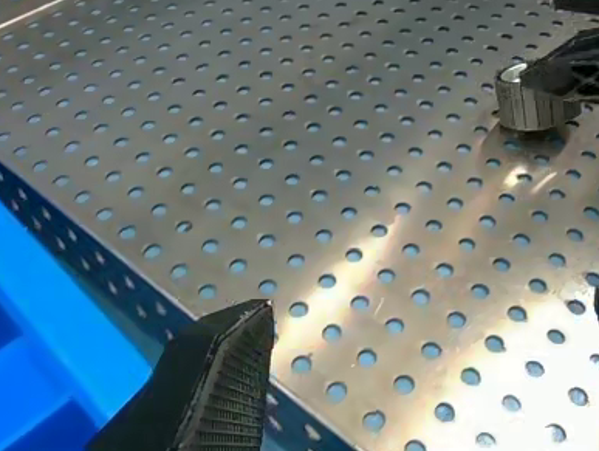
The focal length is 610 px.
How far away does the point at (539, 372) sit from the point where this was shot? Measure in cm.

19.2

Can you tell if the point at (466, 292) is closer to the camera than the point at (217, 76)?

Yes

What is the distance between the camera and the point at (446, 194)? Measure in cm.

24.7

